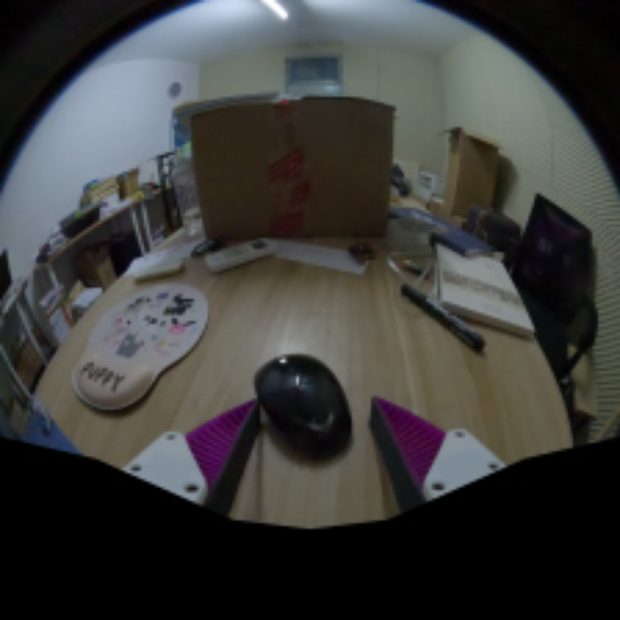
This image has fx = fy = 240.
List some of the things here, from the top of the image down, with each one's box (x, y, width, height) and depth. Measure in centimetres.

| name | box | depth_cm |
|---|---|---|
| cardboard box | [191, 97, 202, 144] | 41.9 |
| cardboard box | [443, 127, 55, 92] | 134.8 |
| cardboard box | [116, 169, 22, 30] | 167.9 |
| blue notebook | [432, 227, 61, 30] | 44.0 |
| white remote control | [205, 238, 72, 33] | 42.0 |
| white paper sheet | [125, 238, 77, 39] | 50.3 |
| white paper sheet | [277, 241, 88, 33] | 45.2 |
| white book | [435, 244, 99, 91] | 32.1 |
| white remote control | [133, 257, 50, 25] | 41.1 |
| mouse pad | [72, 282, 136, 128] | 27.4 |
| black marker pen | [401, 285, 83, 67] | 25.2 |
| black computer mouse | [255, 354, 97, 103] | 16.4 |

